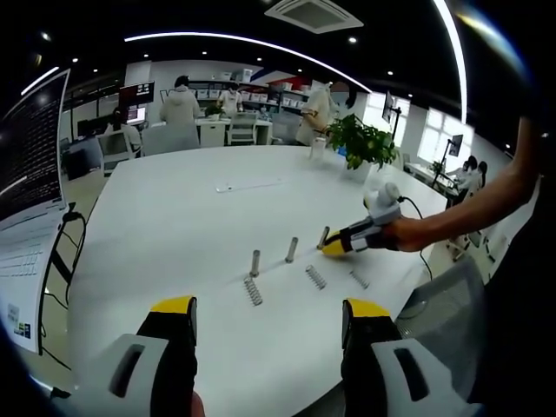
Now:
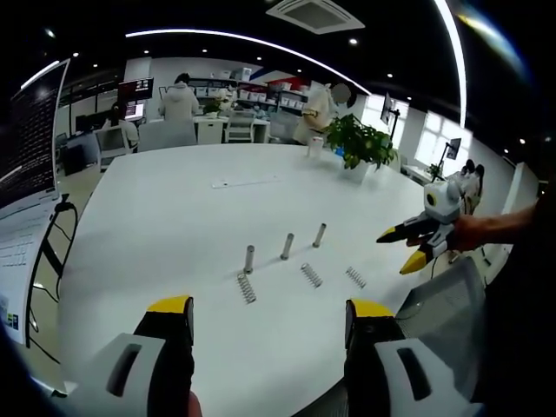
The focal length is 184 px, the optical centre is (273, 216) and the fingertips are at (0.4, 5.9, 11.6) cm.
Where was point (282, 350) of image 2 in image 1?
[287, 351]
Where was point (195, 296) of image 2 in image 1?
[198, 297]
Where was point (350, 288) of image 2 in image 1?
[353, 289]
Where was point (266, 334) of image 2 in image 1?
[271, 336]
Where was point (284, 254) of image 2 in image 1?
[289, 258]
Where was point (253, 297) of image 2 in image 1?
[260, 300]
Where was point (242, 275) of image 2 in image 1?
[249, 279]
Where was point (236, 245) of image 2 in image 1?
[242, 249]
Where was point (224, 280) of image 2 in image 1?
[230, 283]
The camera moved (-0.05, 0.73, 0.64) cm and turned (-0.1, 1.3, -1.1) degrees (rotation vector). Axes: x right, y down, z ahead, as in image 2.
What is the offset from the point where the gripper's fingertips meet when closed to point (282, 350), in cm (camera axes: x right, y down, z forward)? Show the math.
Match in image 1: (287, 351)
Lens distortion: too large to triangulate
Depth ≈ 20.3 cm
Right of the camera ≈ 1.3 cm
Down from the camera ≈ 18.3 cm
Offset = (right, down, depth) - fingertips = (1.3, 18.3, 20.3) - (0.4, 5.9, 11.6) = (0.9, 12.4, 8.7) cm
Between the fingers? no
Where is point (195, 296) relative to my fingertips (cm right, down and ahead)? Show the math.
Match in image 1: (198, 297)
Lens distortion: too large to triangulate
Depth ≈ 24.9 cm
Right of the camera ≈ -12.2 cm
Down from the camera ≈ 12.5 cm
Offset = (right, down, depth) - fingertips = (-12.2, 12.5, 24.9) - (0.4, 5.9, 11.6) = (-12.6, 6.6, 13.3) cm
Between the fingers? no
